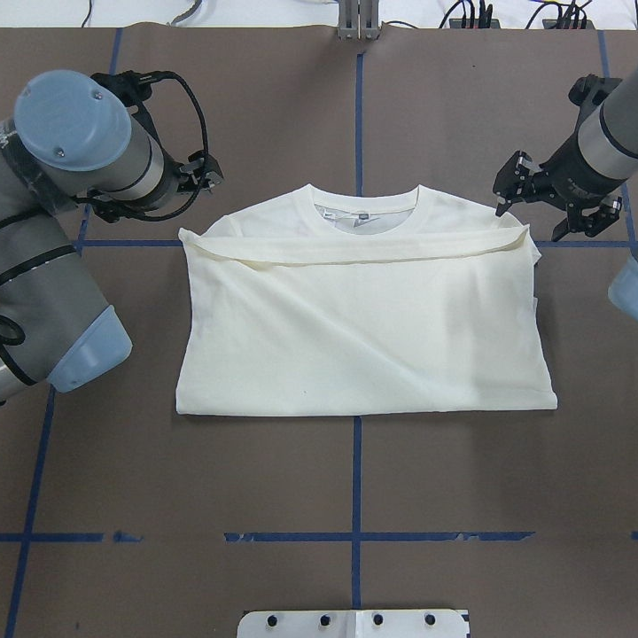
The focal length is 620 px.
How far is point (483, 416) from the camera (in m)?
0.812
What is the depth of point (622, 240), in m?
0.903
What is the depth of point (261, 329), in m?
0.824
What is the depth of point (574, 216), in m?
0.752
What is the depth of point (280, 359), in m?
0.820
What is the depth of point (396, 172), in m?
0.941
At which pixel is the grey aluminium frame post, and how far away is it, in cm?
(358, 19), 98.9 cm
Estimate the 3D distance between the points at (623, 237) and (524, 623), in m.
0.540
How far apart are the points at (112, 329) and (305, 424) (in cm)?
31.8
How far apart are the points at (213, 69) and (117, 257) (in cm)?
35.9
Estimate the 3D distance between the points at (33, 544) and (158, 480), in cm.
15.9
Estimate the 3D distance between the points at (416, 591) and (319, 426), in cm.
22.9
